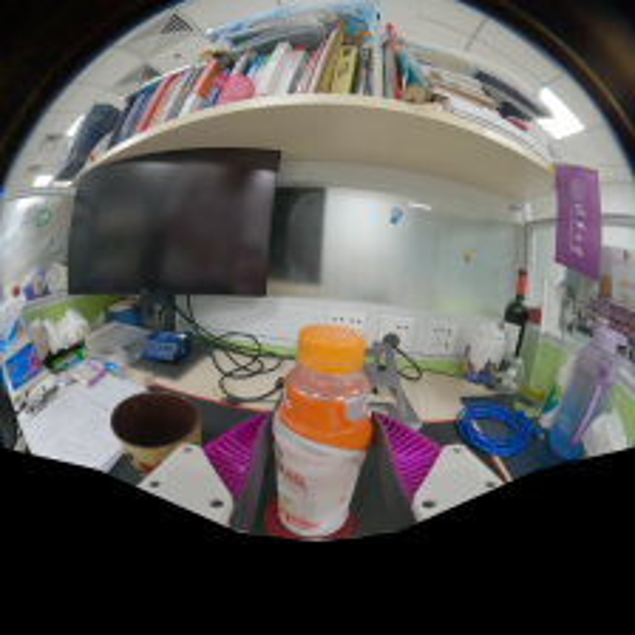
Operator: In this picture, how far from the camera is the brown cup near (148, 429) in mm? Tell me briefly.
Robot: Roughly 189 mm from the viewpoint.
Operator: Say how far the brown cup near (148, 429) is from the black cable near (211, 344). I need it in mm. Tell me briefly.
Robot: Around 390 mm.
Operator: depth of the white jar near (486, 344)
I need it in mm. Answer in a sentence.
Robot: I'd estimate 427 mm.
